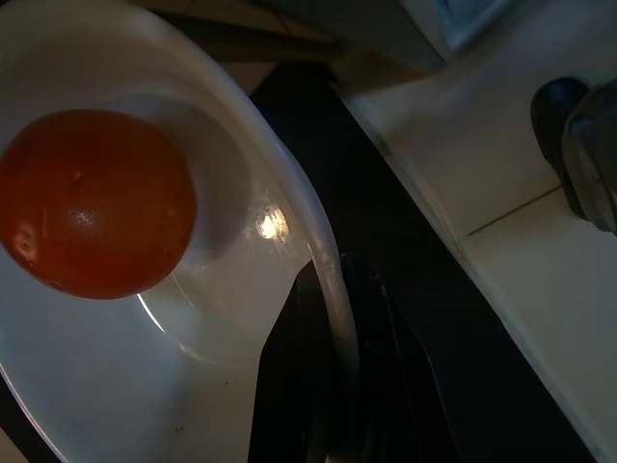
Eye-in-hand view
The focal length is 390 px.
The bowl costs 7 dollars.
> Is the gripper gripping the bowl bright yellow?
No, the gripper is black.
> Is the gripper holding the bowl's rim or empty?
The gripper's fingers are around the bowl's rim.
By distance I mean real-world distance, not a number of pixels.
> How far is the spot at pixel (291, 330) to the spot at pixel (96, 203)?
5.7 centimetres
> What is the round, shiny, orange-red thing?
A tomato.
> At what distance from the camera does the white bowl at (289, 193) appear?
6.9 centimetres
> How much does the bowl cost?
The bowl costs 7 dollars.
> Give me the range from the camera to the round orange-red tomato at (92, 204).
9.2 centimetres
